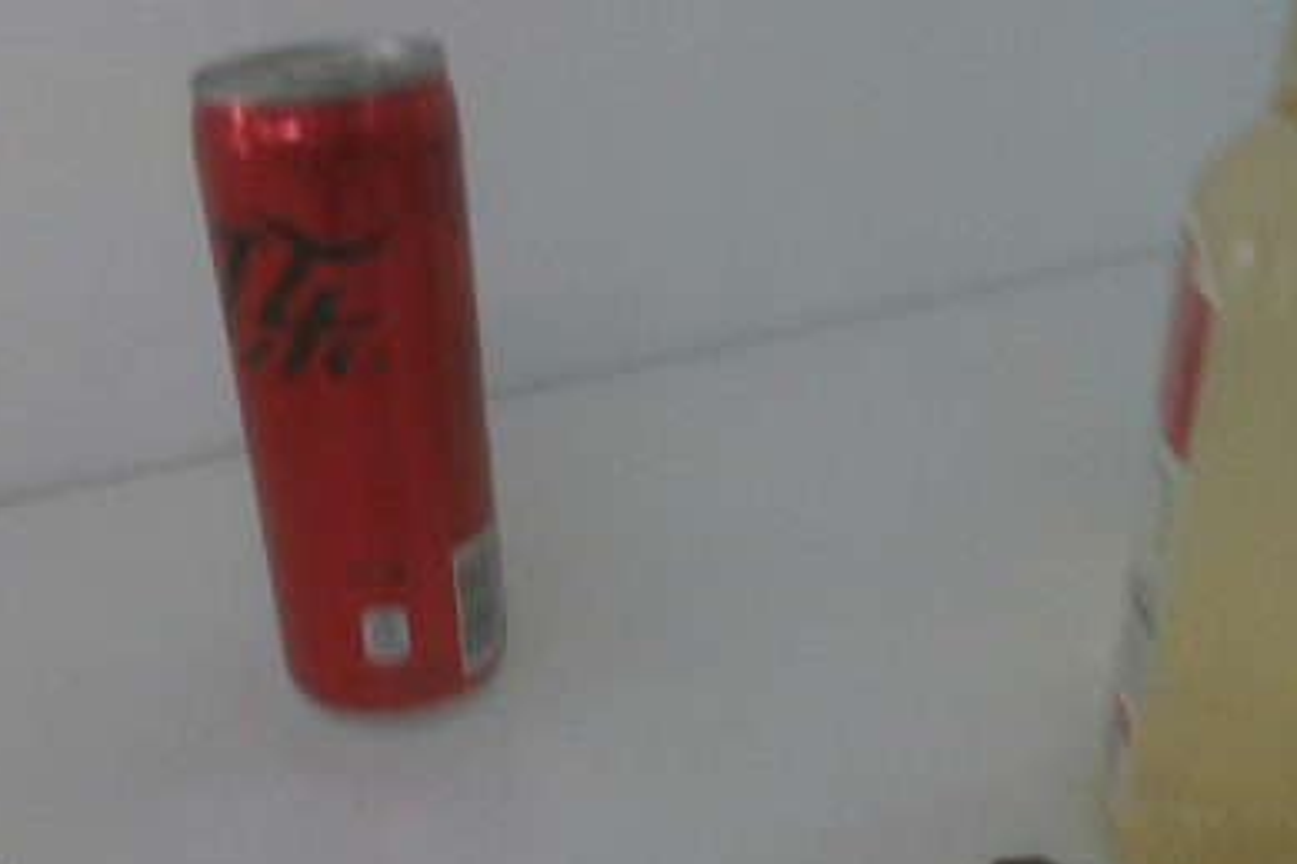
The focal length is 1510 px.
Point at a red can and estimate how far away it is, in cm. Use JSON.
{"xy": [325, 118], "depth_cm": 27.5}
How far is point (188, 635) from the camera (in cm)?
41.5
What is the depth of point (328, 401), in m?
0.303
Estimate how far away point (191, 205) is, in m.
0.471
